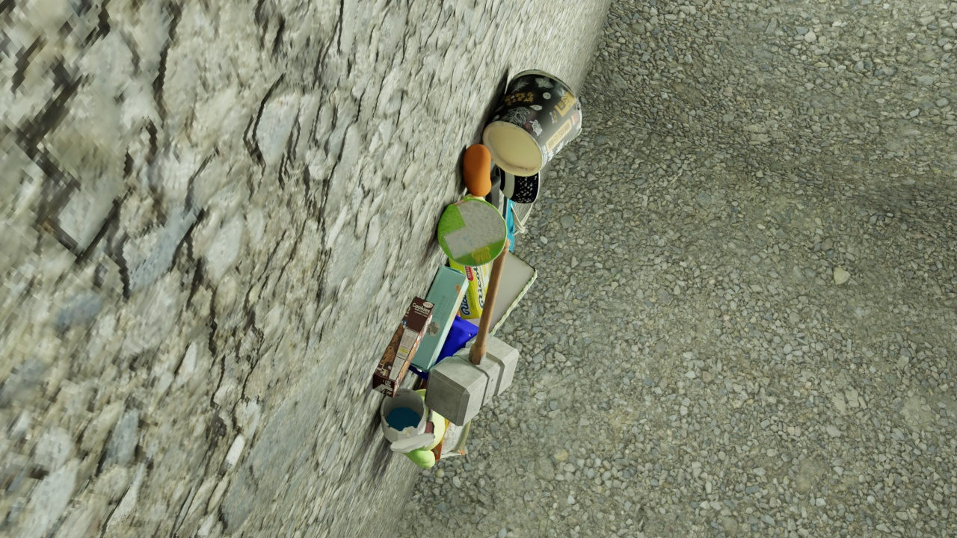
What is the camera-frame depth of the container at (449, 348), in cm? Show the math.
Opposite edges: (469, 321), (418, 376)
Actual span across the line of sight ~ 13.6 cm
Span in pixels = sqrt((469 - 418)**2 + (376 - 321)**2) = 75 px
Focal length ~ 690 px
Distance = focal length * actual span / span in pixels = 690 * 13.6 / 75 = 125.1 cm
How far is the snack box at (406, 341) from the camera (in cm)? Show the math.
Opposite edges: (425, 299), (379, 392)
Actual span across the line of sight ~ 15.0 cm
Span in pixels = sqrt((425 - 379)**2 + (392 - 299)**2) = 104 px
Distance = focal length * actual span / span in pixels = 690 * 15.0 / 104 = 99.5 cm
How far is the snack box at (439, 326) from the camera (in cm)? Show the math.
Opposite edges: (456, 271), (415, 368)
Actual span across the line of sight ~ 17.8 cm
Span in pixels = sqrt((456 - 415)**2 + (368 - 271)**2) = 105 px
Distance = focal length * actual span / span in pixels = 690 * 17.8 / 105 = 117.0 cm
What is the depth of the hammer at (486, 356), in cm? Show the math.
Opposite edges: (507, 252), (426, 392)
Actual span across the line of sight ~ 26.3 cm
Span in pixels = sqrt((507 - 426)**2 + (392 - 252)**2) = 162 px
Distance = focal length * actual span / span in pixels = 690 * 26.3 / 162 = 112.0 cm
